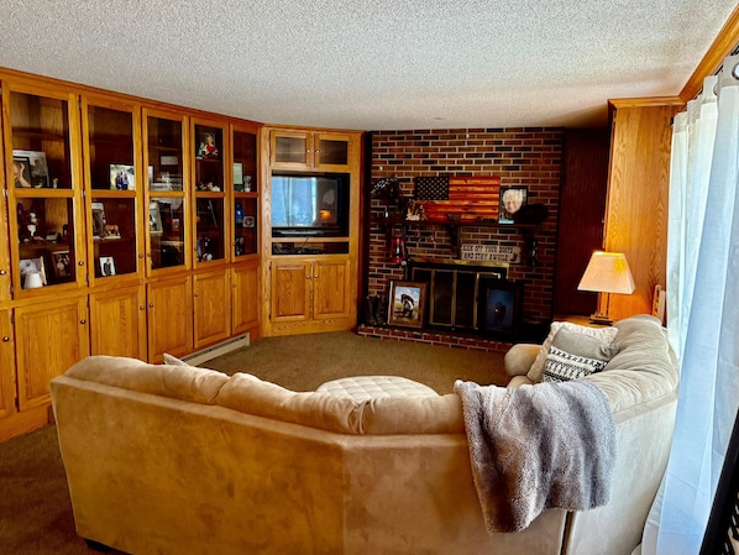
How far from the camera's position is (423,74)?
3.15 meters

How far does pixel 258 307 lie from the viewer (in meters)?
5.74

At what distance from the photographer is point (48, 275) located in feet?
11.8

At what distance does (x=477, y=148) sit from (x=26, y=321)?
4186 millimetres

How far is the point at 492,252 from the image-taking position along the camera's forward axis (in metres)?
5.72

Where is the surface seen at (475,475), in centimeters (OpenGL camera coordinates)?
(32, -59, -169)

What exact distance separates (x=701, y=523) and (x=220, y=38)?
2.69 metres

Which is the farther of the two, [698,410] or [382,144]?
[382,144]

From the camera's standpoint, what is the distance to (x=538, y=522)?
1.80 metres

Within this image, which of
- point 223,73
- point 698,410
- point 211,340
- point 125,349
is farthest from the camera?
point 211,340

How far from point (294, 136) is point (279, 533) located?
14.8 feet

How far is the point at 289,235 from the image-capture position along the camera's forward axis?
19.2 feet

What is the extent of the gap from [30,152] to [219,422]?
101 inches

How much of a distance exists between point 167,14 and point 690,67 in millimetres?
2579

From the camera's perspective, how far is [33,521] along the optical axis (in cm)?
253

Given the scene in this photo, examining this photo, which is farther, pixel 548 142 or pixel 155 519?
pixel 548 142

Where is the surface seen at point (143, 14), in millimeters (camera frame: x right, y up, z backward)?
(-885, 1032, -2174)

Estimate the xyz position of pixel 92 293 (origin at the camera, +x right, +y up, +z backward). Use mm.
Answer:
(-1915, -110, -3837)

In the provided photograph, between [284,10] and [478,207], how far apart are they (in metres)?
3.84

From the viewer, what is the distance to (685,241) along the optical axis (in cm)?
282

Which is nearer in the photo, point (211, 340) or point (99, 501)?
point (99, 501)

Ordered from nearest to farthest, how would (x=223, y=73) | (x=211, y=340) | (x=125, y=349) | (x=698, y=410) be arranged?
1. (x=698, y=410)
2. (x=223, y=73)
3. (x=125, y=349)
4. (x=211, y=340)

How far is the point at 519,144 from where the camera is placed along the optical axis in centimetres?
548
